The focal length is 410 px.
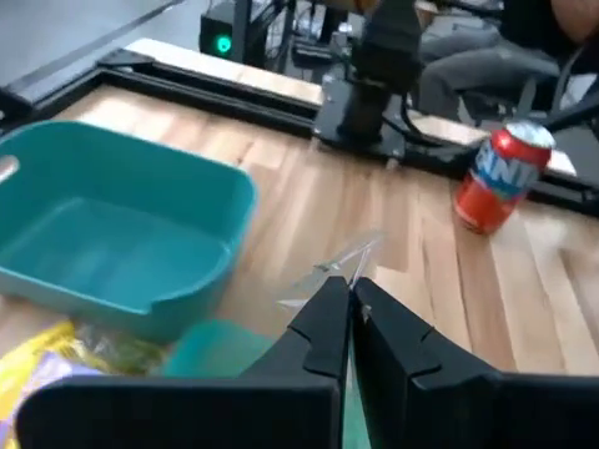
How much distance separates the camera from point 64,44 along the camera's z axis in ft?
8.65

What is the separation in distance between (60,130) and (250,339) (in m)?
0.26

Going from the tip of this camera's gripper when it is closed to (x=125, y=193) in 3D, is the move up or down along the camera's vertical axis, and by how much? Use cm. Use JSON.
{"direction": "up", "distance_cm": 4.9}

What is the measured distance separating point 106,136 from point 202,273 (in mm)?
146

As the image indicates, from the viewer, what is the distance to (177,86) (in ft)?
1.91

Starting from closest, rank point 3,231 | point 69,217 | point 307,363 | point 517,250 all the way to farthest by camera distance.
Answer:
point 307,363 → point 3,231 → point 69,217 → point 517,250

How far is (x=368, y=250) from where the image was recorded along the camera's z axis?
16.48 inches

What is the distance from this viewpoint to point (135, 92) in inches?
22.65

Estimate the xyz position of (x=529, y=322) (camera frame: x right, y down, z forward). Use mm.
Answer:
(224, 95, 381)

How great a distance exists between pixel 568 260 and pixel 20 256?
0.56 metres

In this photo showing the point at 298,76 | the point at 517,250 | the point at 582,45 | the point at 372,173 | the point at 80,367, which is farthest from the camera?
the point at 298,76

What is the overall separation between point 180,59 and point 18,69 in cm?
223.6

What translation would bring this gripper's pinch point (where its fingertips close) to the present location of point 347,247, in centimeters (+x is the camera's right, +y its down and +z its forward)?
(3.6, 0.4, 30.7)

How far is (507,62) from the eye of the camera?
168.1cm

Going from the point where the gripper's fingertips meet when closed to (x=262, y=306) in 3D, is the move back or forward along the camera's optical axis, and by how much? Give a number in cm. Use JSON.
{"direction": "forward", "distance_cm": 23.7}

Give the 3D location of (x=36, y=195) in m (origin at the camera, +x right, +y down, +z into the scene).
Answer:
(-0.230, -0.026, 0.360)

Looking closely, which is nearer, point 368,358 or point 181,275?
point 368,358

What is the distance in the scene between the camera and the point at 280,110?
593 mm

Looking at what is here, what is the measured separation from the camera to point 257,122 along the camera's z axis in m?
0.57

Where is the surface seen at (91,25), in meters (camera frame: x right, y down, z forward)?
(-1.480, -1.420, 2.926)

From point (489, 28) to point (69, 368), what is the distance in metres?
2.02

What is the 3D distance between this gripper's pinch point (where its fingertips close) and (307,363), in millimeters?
49

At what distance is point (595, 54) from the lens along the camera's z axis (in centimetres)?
160.9

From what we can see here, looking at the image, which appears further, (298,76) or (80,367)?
(298,76)

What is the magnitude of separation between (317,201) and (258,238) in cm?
9.5

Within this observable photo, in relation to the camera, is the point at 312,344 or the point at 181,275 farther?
the point at 181,275

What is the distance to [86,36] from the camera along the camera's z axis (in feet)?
9.16
